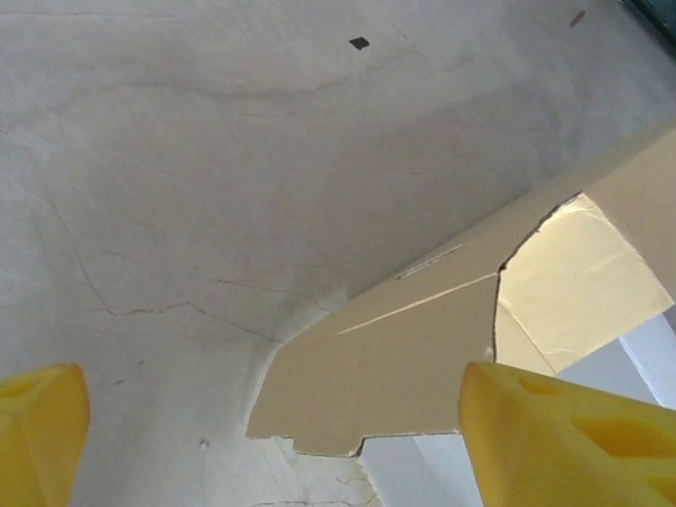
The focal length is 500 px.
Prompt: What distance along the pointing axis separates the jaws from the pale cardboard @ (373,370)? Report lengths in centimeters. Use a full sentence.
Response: Measured along the approach axis, the fingertips are short of the pale cardboard @ (373,370) by 4.9cm.

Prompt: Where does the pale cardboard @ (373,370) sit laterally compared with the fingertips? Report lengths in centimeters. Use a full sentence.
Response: I need to move sideways to line up with the pale cardboard @ (373,370), and the move is 3.2cm right.

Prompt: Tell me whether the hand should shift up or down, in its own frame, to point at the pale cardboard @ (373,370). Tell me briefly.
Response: It's down.

